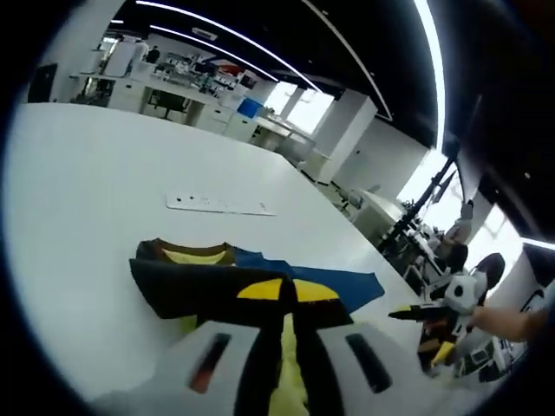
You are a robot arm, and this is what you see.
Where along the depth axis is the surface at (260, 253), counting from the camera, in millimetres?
335 millimetres
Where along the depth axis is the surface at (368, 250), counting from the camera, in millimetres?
652 millimetres
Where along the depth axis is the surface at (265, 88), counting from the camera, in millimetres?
5926 millimetres
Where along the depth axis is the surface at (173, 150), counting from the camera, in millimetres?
484 millimetres
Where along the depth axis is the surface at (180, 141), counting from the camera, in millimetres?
561 millimetres
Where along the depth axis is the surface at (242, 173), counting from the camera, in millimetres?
614 millimetres
